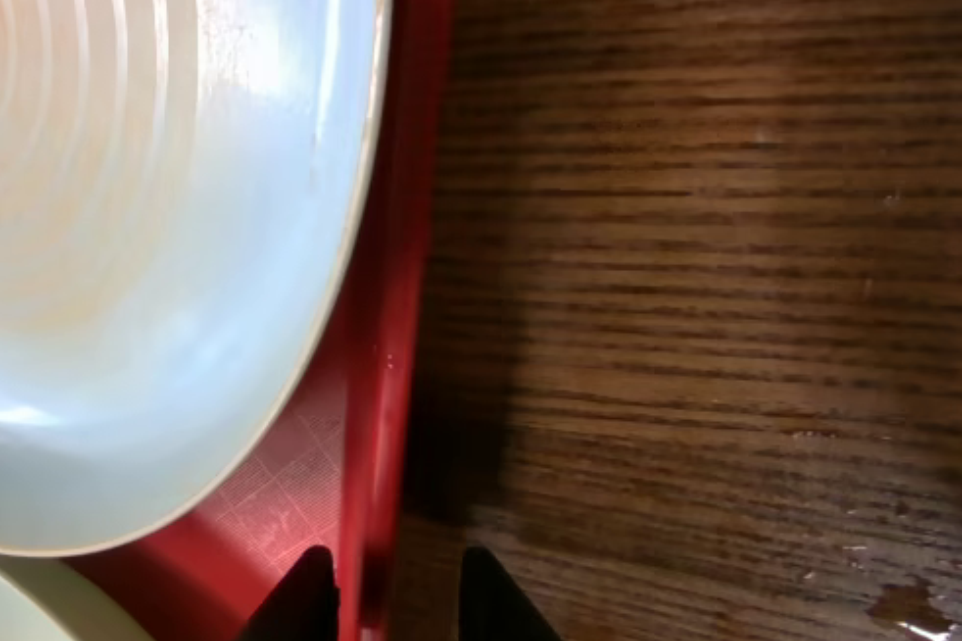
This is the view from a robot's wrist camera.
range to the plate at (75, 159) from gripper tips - 8.4 centimetres
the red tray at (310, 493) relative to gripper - left by 1.5 centimetres, up by 0.2 centimetres, forward by 1.7 centimetres
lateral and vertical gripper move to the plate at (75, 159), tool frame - left by 5.3 centimetres, up by 5.5 centimetres
